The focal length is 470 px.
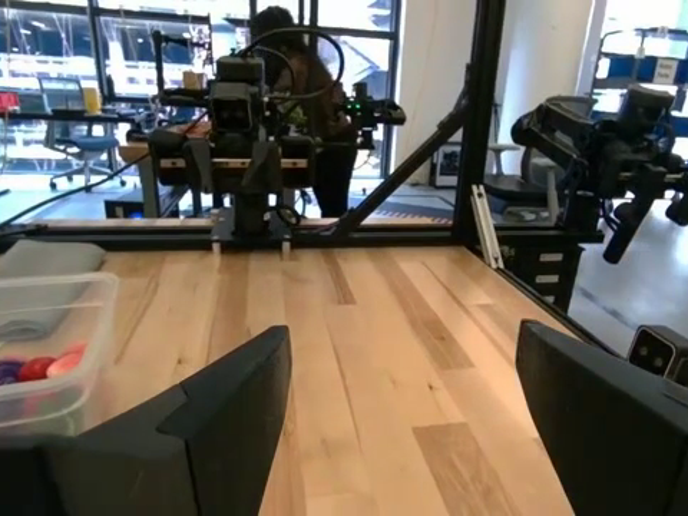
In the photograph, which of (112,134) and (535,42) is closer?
(112,134)

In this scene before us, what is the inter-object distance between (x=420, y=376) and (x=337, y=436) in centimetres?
11.3

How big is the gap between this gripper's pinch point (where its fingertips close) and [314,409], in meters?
0.292

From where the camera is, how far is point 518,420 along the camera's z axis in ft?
1.219

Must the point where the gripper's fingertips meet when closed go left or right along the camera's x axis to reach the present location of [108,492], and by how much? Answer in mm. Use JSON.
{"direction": "left", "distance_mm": 36}

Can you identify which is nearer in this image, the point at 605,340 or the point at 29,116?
the point at 605,340

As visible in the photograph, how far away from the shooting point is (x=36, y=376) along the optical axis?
0.335 metres

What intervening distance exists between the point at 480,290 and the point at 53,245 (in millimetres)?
590

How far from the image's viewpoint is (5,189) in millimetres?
3898

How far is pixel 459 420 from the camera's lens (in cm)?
37.1

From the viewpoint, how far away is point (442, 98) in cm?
456.5

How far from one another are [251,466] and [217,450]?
1.6cm

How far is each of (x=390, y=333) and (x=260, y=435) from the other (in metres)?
0.427

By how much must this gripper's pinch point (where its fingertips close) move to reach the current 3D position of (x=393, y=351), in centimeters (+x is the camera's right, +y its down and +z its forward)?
(3.7, 7.5, 35.8)

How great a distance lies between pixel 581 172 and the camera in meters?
0.794

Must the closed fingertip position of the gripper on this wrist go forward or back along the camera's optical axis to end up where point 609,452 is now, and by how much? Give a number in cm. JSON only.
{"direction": "back", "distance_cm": 3.8}

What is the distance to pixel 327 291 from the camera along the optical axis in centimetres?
60.0

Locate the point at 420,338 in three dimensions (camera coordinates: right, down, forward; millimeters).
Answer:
(82, 87, 494)

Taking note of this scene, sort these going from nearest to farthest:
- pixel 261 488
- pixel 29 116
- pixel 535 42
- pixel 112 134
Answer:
1. pixel 261 488
2. pixel 29 116
3. pixel 112 134
4. pixel 535 42

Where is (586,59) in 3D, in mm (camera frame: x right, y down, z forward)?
(2361, -1929, 4422)

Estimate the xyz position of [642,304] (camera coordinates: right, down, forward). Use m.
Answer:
(1.526, 0.238, 2.305)

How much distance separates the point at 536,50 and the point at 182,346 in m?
4.882

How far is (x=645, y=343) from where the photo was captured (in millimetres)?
415

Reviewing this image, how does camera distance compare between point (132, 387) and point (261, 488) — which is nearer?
point (261, 488)

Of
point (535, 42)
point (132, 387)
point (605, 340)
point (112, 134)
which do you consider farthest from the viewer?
point (535, 42)

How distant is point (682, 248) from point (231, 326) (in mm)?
3648

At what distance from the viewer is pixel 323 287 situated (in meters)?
0.615
